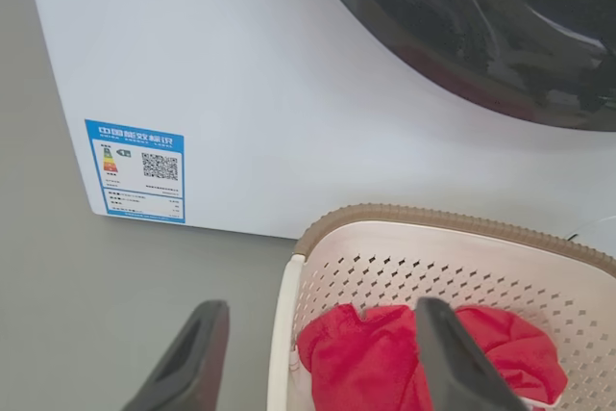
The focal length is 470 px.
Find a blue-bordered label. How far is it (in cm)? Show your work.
Location: (136, 154)
Edges: (97, 171), (184, 171)
Size in pixels = 184 - 97 = 87 px
Actual size ~ 7.2 cm
Depth = focal length * actual size / size in pixels = 470 * 7.2 / 87 = 38.9 cm
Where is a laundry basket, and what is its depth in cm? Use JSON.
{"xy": [381, 255], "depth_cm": 36.7}
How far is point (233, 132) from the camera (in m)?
0.334
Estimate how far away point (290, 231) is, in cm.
42.7
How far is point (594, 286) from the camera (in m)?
0.361
